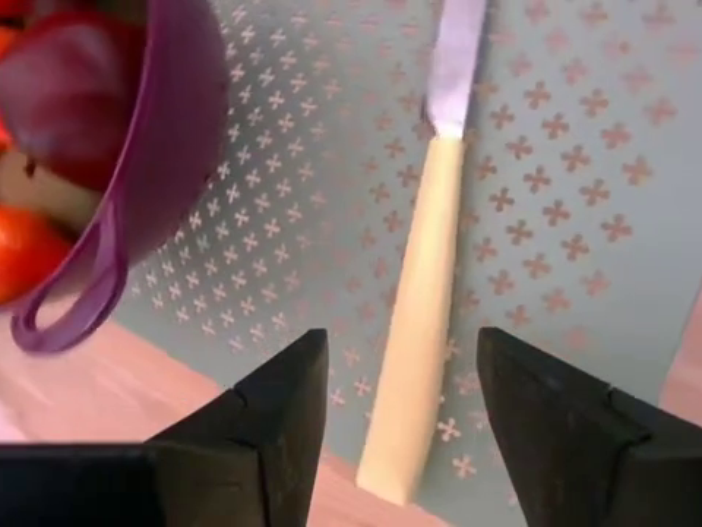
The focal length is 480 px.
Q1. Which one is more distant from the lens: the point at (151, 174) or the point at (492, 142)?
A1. The point at (492, 142).

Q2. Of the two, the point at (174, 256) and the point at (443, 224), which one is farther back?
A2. The point at (174, 256).

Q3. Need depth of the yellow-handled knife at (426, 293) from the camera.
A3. About 142 millimetres.

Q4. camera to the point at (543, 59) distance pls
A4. About 141 millimetres.

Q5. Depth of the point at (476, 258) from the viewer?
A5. About 147 millimetres.

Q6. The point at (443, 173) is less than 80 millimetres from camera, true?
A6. No.

